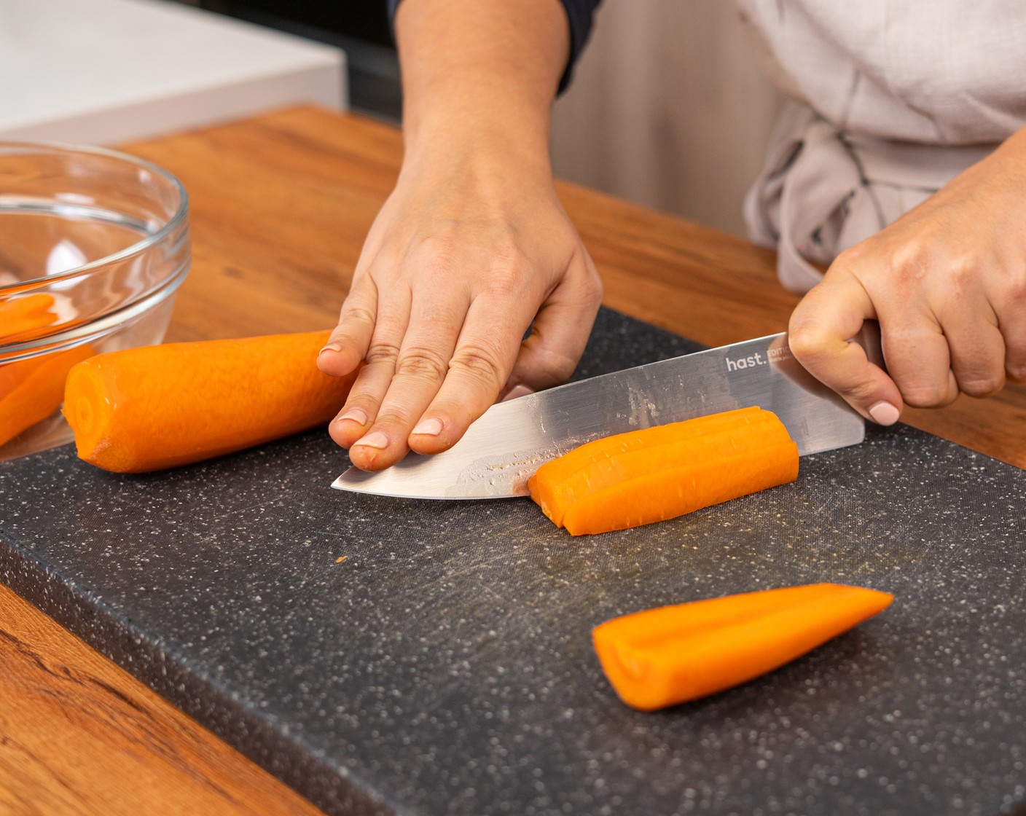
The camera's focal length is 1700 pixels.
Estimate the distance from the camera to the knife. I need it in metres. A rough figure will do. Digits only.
0.63
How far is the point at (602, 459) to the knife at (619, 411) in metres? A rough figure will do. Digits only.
0.04
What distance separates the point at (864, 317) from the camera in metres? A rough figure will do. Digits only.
0.64
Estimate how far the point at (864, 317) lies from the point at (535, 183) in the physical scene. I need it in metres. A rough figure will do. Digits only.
0.15
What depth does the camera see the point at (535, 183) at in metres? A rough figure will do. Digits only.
0.71
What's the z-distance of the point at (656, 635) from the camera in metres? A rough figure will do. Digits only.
0.52
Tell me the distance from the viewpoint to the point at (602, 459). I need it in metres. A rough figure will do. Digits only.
0.59
